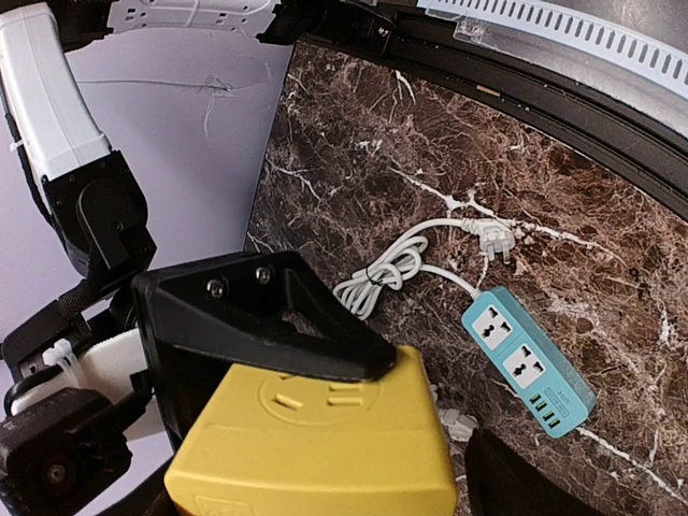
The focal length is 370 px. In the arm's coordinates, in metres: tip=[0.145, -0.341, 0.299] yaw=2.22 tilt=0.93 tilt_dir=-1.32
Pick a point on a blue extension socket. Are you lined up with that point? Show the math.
Blue extension socket: at (533, 366)
Spot straight below the gripper: (595, 294)
Error right in the image ≈ -0.044 m
Error up in the image ≈ -0.067 m
Image right, in the arm's axes = (cos(yaw), sin(yaw)) = (cos(2.22), sin(2.22)) = (-0.605, 0.797)
Image up, in the arm's axes = (-sin(yaw), cos(yaw)) = (-0.797, -0.605)
Move = error right × image right + error up × image up = -0.044 × (-0.605, 0.797) + (-0.067) × (-0.797, -0.605) = (0.080, 0.005) m
Target = tip + move = (0.145, -0.341) + (0.080, 0.005) = (0.225, -0.336) m
Length of the move = √(0.080² + 0.005²) = 0.080 m
Lined up (within 0.02 m)? 0.080 ≥ 0.02, so no
